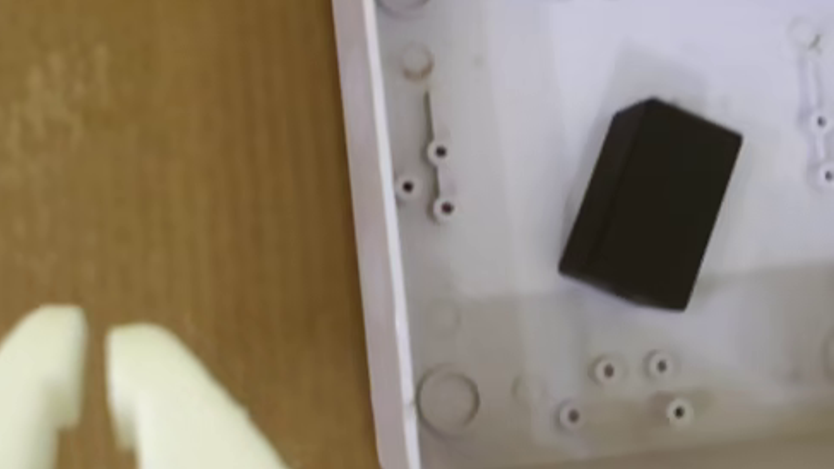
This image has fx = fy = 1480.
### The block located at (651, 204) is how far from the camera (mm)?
277

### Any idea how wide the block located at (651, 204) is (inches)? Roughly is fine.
1

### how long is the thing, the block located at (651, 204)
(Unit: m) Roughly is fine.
0.04

